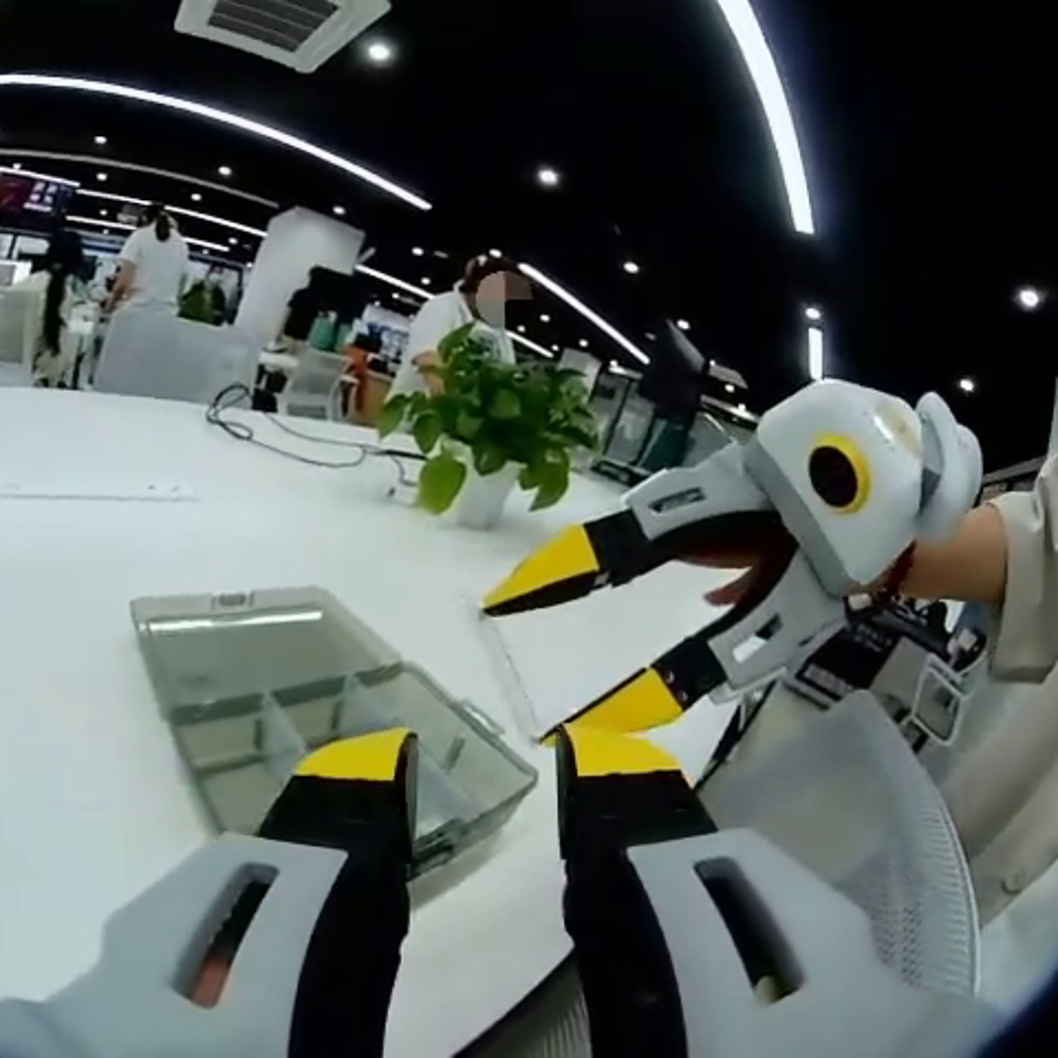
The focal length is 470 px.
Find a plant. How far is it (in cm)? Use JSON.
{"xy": [519, 413], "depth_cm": 66.9}
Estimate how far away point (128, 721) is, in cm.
19.1
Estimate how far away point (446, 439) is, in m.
0.71
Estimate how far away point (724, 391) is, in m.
5.25
